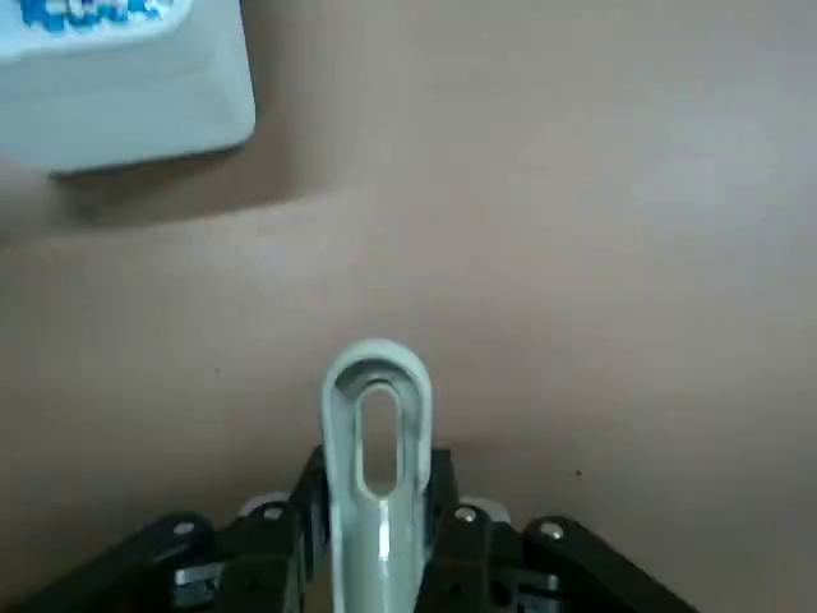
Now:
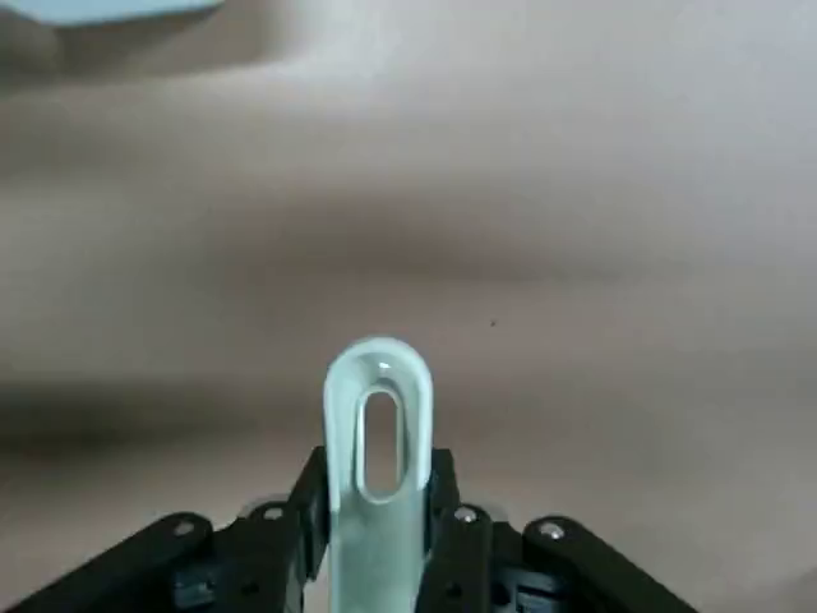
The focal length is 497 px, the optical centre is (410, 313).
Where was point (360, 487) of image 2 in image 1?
moved
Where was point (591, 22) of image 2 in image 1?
[622, 163]
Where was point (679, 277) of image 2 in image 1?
[767, 410]
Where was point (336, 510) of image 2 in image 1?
moved
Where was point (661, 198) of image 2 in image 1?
[727, 326]
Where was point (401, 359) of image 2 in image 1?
moved
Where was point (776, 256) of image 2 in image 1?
out of view
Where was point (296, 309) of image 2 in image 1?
hidden
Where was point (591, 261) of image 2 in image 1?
[670, 401]
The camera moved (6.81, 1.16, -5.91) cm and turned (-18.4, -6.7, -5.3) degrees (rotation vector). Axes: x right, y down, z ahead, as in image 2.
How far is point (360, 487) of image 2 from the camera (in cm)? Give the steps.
In image 1: it moved, so can't triangulate
Estimated depth ≈ 14.0 cm
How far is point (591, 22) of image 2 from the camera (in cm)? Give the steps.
In image 1: (622, 163)
Lens distortion: small
Without the rotation = (622, 163) rotated by (18.4, 6.7, 5.3) degrees = (764, -26)
Shift in x = 764 - 591 = 173 px
Pixels from centre = 764 - 410 = 354 px
Depth = (focal length * move right - pixels from centre * move ahead) / shift = (497 * 6.81 - 354 * (-5.91)) / 173 = (3384.57 - (-2092.14)) / 173 = 5476.71 / 173 = 31.7 cm
